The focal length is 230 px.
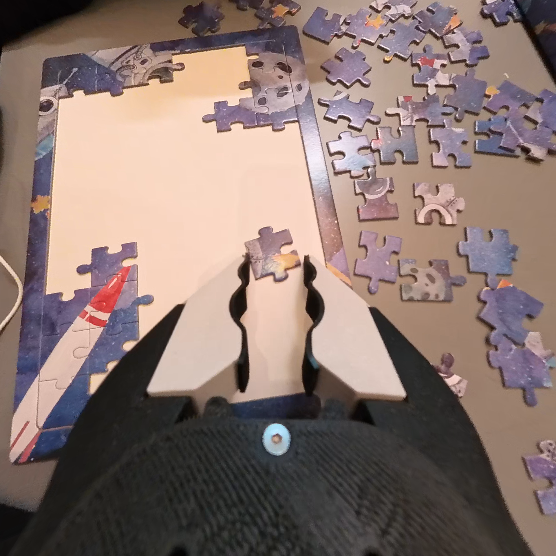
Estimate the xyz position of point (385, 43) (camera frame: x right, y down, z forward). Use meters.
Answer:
(0.089, -0.194, 0.192)

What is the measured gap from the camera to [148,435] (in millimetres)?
54

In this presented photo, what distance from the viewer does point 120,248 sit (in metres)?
0.16

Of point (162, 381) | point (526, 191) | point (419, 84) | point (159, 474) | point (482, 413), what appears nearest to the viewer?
point (159, 474)

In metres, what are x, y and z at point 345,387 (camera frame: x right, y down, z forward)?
(0.019, 0.030, 0.065)

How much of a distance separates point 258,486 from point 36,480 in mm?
177

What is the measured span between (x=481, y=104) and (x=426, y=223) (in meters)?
0.11

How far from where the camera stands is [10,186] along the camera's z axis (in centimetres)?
17.3

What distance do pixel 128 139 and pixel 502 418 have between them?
31.1cm

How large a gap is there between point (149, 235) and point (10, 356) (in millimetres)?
113

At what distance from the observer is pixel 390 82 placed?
18.6cm

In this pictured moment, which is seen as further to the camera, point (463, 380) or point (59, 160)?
point (59, 160)

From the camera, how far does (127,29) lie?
203mm

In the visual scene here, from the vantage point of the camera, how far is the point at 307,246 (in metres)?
0.16

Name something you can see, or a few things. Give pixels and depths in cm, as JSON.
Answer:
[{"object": "cratered moon group", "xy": [270, 93], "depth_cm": 18.5}, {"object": "grey table", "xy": [420, 330], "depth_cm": 14.6}]

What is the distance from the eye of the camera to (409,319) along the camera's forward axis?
0.15 m

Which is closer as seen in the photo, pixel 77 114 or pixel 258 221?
pixel 258 221

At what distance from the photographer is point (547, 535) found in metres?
0.12
